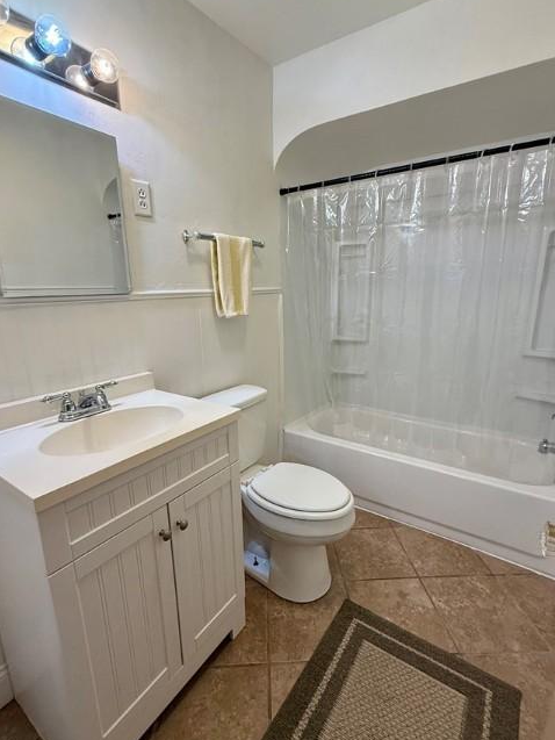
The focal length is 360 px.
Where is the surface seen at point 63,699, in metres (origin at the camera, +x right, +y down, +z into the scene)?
(-0.50, 0.77, 0.83)

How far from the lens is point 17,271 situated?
1051mm

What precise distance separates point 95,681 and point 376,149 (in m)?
2.36

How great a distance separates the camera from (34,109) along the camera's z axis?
1058 mm

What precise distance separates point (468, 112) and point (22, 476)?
208cm

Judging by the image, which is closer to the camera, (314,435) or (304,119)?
(304,119)

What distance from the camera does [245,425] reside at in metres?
1.67

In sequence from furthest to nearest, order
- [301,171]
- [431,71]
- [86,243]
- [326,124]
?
1. [301,171]
2. [326,124]
3. [431,71]
4. [86,243]

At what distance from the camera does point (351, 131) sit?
69.9 inches

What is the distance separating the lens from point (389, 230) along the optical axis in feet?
6.75

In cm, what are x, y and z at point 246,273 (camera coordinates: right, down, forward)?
(-15, -47, 179)

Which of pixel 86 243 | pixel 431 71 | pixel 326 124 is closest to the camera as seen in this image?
pixel 86 243

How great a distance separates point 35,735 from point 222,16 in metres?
2.62

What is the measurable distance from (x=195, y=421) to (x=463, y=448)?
5.59 ft

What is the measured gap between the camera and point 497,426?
2016 mm

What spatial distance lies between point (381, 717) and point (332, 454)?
119cm

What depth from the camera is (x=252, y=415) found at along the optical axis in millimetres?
1711

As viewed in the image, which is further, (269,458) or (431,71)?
(269,458)

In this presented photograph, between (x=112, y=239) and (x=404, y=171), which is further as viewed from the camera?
(x=404, y=171)

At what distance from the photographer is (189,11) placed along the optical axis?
4.73 ft

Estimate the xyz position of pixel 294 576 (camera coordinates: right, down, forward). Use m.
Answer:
(0.07, 0.85, 1.48)

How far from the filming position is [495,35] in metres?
1.32

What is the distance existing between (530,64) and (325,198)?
1.02 metres
